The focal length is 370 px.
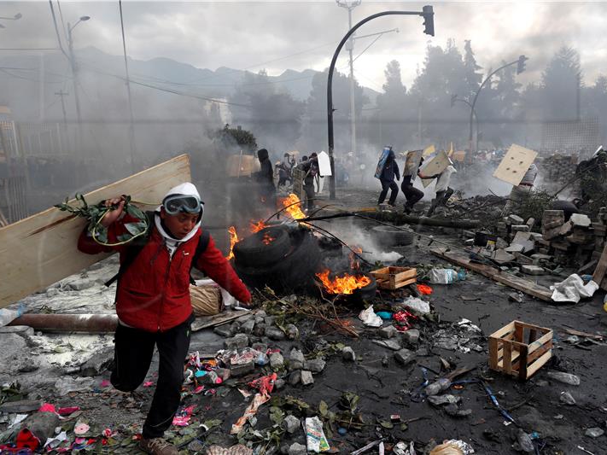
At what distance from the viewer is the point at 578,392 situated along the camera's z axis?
3638 millimetres

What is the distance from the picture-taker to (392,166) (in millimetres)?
13420

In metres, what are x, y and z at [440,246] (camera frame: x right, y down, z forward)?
(3.45, 0.47, 9.25)

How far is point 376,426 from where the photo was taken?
10.6 feet

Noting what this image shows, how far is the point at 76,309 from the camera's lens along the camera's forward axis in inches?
236

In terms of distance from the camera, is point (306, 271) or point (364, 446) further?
point (306, 271)

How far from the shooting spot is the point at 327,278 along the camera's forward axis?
5950 mm

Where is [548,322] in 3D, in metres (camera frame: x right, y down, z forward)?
(3.50, 1.35, 5.25)

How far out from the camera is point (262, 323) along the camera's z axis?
5.13m

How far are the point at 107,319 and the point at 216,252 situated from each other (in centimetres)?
293

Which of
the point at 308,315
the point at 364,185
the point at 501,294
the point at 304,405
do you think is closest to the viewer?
the point at 304,405

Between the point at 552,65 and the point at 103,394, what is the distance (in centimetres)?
7910

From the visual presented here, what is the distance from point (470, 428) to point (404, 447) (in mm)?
676

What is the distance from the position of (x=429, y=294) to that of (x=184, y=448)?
15.3 feet

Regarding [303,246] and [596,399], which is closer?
[596,399]

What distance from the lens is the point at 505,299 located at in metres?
6.14

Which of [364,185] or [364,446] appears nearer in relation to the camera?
[364,446]

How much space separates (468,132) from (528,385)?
5995 centimetres

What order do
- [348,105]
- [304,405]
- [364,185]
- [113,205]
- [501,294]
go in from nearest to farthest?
[113,205] → [304,405] → [501,294] → [364,185] → [348,105]

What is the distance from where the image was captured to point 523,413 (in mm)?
3325

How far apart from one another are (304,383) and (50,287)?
5.70 meters

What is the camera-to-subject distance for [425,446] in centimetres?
297

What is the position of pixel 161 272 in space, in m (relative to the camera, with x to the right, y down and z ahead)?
(-1.05, 0.34, 2.77)
